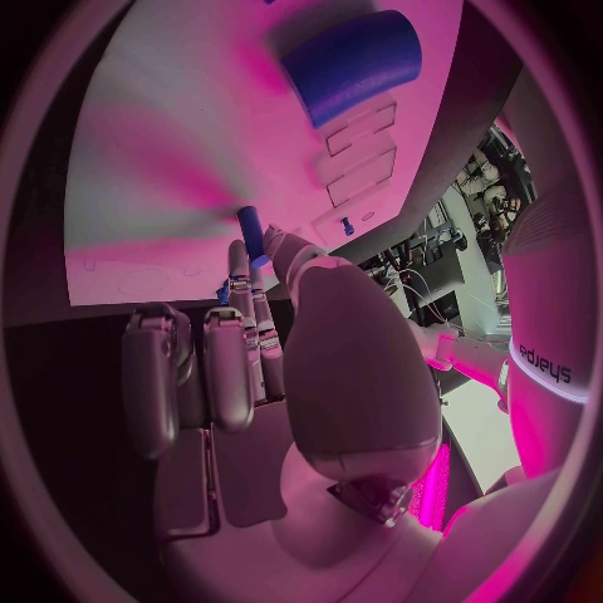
the board at <163, 165> range from camera = 6.8 cm
peg position in the image = <250, 233>
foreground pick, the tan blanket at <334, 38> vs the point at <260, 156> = no tan blanket in view
